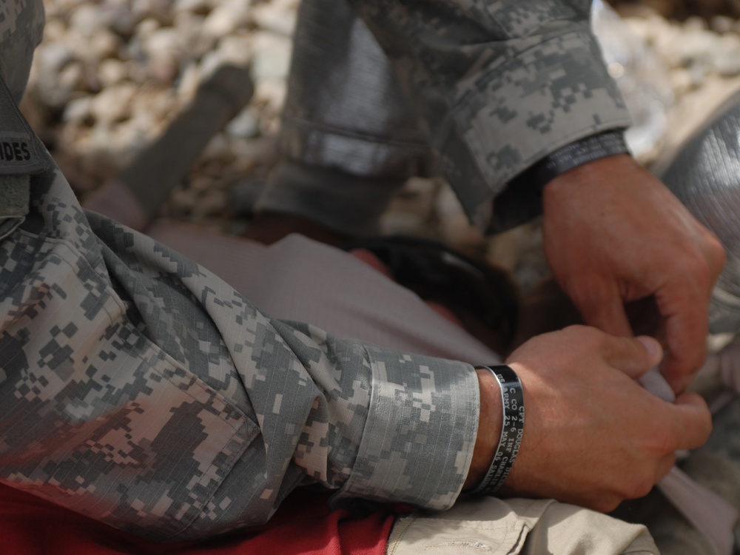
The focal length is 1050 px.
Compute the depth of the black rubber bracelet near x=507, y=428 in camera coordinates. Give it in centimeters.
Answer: Approximately 56 cm.
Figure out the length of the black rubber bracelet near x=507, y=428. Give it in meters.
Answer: Best guess, 0.07 m.
